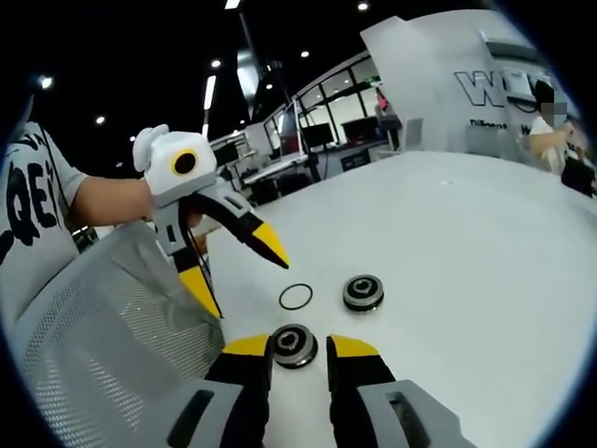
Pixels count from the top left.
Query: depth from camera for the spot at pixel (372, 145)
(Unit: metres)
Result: 1.939 m
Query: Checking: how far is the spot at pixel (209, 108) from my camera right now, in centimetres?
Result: 268.3 cm
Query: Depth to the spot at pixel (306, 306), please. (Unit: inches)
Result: 8.4 in
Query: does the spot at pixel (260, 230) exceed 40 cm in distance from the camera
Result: no
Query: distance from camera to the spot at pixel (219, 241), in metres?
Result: 0.507 m
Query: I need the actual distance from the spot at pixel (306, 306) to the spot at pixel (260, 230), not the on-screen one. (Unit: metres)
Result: 0.099 m
